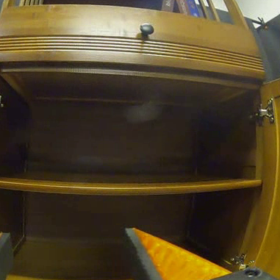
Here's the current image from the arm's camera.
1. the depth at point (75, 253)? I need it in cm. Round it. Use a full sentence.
In camera coordinates, point (75, 253) has a depth of 63 centimetres.
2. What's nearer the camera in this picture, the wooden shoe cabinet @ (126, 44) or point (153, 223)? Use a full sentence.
Of point (153, 223) and the wooden shoe cabinet @ (126, 44), the one nearer the lens is the wooden shoe cabinet @ (126, 44).
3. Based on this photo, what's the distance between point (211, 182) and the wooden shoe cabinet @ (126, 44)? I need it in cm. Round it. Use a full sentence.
A string stretched from point (211, 182) to the wooden shoe cabinet @ (126, 44) would measure 34 centimetres.
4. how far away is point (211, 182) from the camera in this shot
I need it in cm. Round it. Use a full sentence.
Point (211, 182) is at a depth of 47 centimetres.
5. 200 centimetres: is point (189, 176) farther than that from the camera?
nope
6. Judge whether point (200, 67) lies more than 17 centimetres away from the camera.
yep
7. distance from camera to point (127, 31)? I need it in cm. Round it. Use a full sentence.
Point (127, 31) sits 41 centimetres from the camera.
